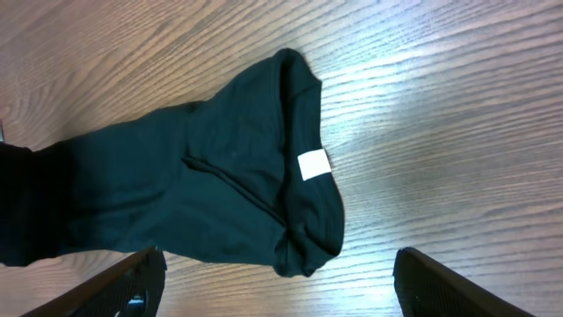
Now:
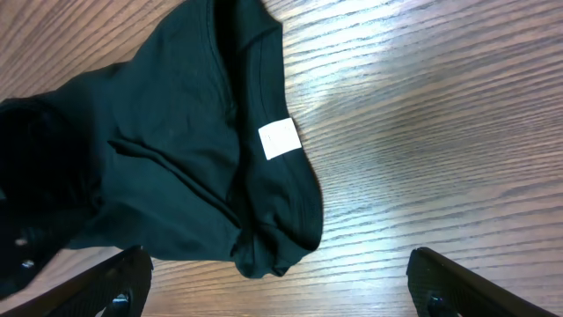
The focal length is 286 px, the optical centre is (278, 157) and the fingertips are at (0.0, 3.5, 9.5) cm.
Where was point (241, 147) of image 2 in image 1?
[285, 169]
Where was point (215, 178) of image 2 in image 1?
[264, 191]
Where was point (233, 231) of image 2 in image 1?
[279, 229]
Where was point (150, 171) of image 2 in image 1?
[211, 183]
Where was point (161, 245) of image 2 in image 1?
[205, 249]
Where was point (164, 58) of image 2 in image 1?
[235, 101]
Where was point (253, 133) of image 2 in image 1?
[294, 159]
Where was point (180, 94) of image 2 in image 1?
[247, 128]
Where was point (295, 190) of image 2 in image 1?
[323, 206]
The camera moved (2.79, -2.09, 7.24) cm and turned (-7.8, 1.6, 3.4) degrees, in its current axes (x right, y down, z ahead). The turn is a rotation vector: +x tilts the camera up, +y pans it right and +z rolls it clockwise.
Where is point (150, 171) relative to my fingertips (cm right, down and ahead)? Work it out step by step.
In image 1: (211, 183)
Lens distortion: small
With the camera's turn undone = (211, 183) rotated by (7.8, -1.6, -3.4) degrees = (203, 148)
Disparity in x = 203 - 150 = 53 px
Pixels from centre = 203 - 278 = -75 px
Depth = (focal length * move right - pixels from centre * move ahead) / disparity = (286 * 2.79 - (-75) * 7.24) / 53 = (797.94 - (-543)) / 53 = 1340.94 / 53 = 25.3 cm
Right of the camera = (x - centre x) * depth / focal length = (150 - 278) * 25.3 / 286 = -11.3 cm
Down from the camera = (y - centre y) * depth / focal length = (171 - 157) * 25.3 / 286 = 1.2 cm
From the fingertips = (right, down, depth) - fingertips = (-11.3, 1.2, 25.3) - (0.0, 3.5, 9.5) = (-11.3, -2.3, 15.8) cm
Between the fingers? no
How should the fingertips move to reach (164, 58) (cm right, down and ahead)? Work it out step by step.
In image 1: (235, 101)
Lens distortion: small
With the camera's turn undone = (235, 101) rotated by (7.8, -1.6, -3.4) degrees = (220, 62)
Disparity in x = 220 - 164 = 56 px
Pixels from centre = 220 - 278 = -58 px
Depth = (focal length * move right - pixels from centre * move ahead) / disparity = (286 * 2.79 - (-58) * 7.24) / 56 = (797.94 - (-419.92)) / 56 = 1217.86 / 56 = 21.7 cm
Right of the camera = (x - centre x) * depth / focal length = (164 - 278) * 21.7 / 286 = -8.6 cm
Down from the camera = (y - centre y) * depth / focal length = (58 - 157) * 21.7 / 286 = -7.5 cm
From the fingertips = (right, down, depth) - fingertips = (-8.6, -7.5, 21.7) - (0.0, 3.5, 9.5) = (-8.6, -11.0, 12.2) cm
Between the fingers? no
